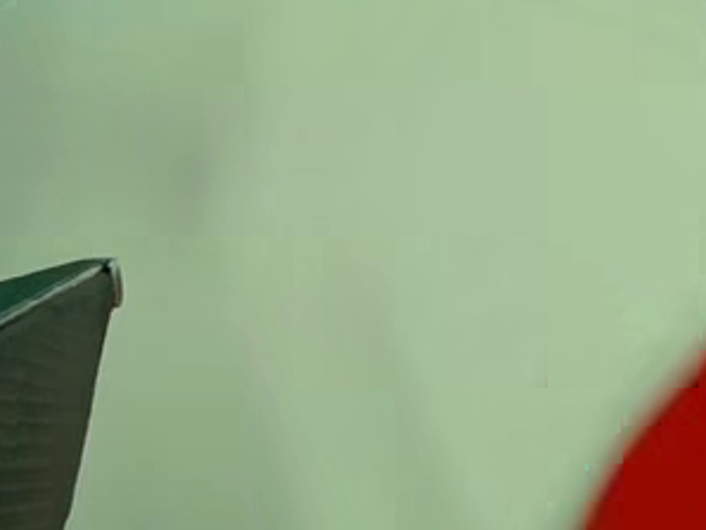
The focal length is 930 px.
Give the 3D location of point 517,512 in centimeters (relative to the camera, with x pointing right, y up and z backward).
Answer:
(3.7, -5.6, -21.3)

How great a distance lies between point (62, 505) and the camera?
0.295 ft

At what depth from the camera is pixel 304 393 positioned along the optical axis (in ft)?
0.812

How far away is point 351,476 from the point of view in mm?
230

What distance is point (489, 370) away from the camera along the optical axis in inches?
9.36

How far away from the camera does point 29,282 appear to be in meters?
0.090

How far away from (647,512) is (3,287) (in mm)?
157

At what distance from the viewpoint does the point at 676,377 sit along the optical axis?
22.0 cm

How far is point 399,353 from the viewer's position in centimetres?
24.8

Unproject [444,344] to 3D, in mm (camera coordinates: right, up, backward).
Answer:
(24, -21, -246)

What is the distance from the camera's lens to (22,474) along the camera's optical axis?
0.079 m

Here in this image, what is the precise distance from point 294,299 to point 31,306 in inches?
7.40

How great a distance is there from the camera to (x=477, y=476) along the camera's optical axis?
22.1cm

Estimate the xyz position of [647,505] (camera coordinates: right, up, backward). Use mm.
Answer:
(64, -52, -203)
